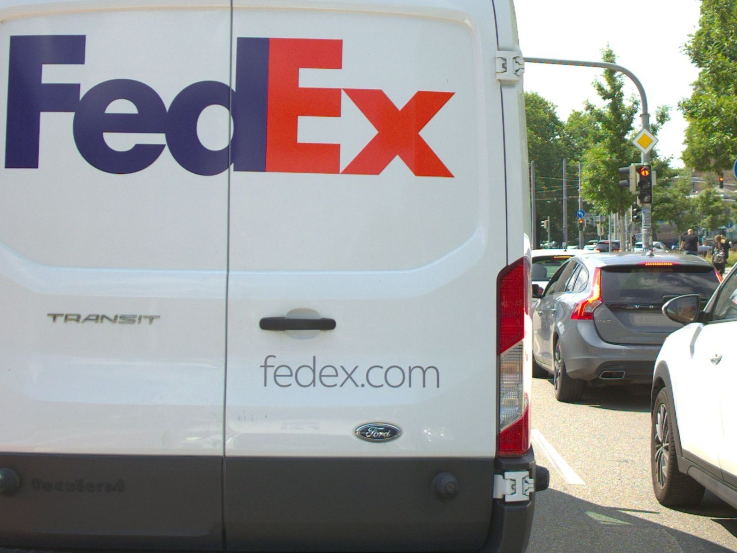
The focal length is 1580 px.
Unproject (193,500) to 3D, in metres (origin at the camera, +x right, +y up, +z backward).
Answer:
(-0.54, -0.68, -4.86)

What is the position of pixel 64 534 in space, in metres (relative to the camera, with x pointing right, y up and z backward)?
(-0.94, -0.79, -4.88)

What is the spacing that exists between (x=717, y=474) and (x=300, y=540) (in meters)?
4.13

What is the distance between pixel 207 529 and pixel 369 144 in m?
1.29

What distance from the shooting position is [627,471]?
10.9 m

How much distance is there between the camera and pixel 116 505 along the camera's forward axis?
16.2 ft

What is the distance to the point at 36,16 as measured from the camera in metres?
5.00

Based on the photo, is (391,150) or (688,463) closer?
(391,150)

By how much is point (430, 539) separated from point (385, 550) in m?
0.14

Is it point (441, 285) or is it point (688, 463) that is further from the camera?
point (688, 463)

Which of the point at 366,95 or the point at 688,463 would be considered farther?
the point at 688,463

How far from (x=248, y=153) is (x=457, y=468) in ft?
3.85

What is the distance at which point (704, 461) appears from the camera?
8.47 m

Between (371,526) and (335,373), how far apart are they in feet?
1.58

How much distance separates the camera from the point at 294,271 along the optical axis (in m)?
4.91

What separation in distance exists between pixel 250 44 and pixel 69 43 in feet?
1.90

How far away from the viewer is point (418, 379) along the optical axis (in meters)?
4.91

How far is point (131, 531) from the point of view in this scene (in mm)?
4887

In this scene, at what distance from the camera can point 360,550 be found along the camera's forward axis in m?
4.82

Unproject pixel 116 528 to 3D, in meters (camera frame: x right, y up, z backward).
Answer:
(-0.79, -0.78, -4.92)

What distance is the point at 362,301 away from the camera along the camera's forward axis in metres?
4.91
